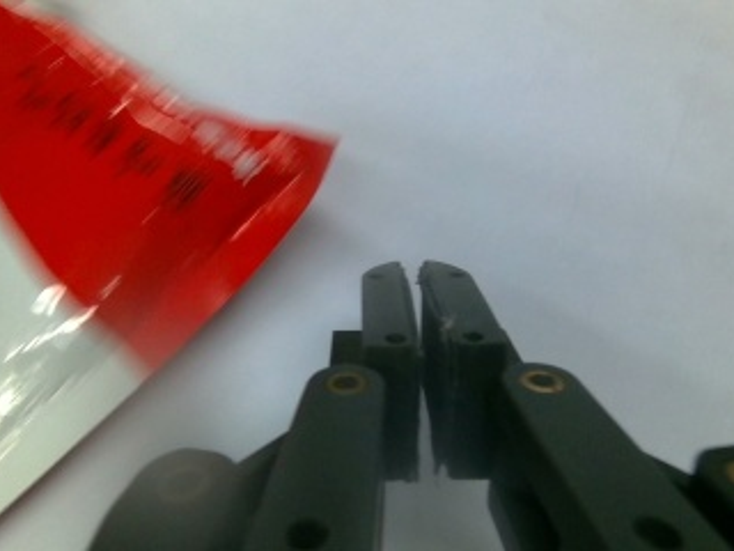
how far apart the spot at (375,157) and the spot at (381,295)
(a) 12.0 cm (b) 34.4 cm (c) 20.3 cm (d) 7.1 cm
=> d
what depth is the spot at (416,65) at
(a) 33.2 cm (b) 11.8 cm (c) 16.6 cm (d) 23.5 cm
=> c
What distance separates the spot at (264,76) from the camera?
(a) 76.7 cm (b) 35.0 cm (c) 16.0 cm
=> c
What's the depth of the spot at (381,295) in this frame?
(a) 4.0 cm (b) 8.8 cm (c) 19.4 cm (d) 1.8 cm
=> b
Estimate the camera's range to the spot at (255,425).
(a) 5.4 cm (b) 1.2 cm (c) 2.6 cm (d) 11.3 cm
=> d
